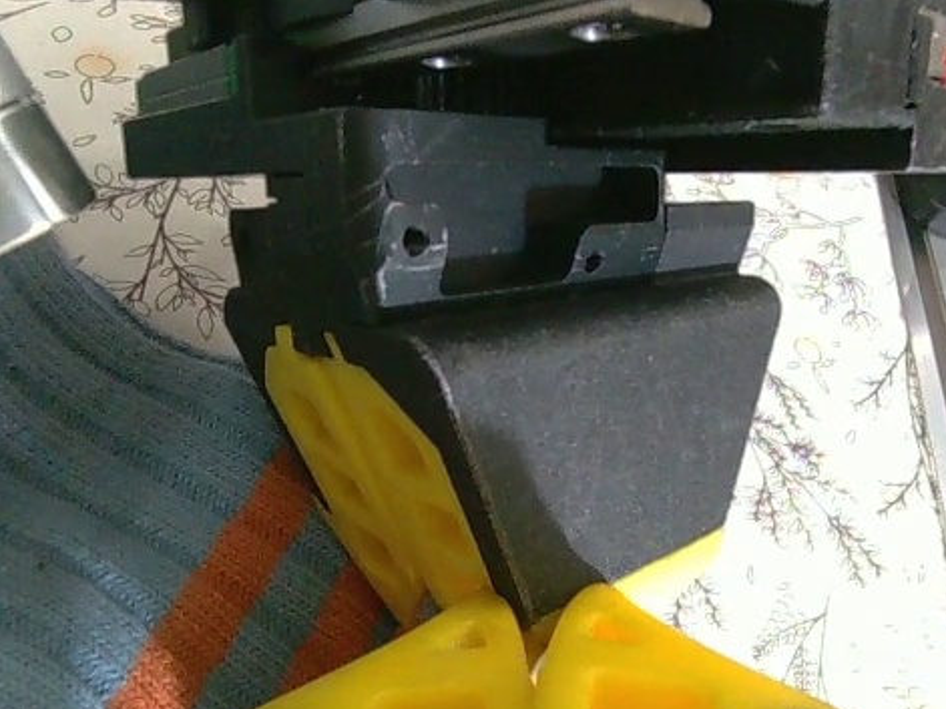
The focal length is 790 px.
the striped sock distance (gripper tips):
0.06 meters
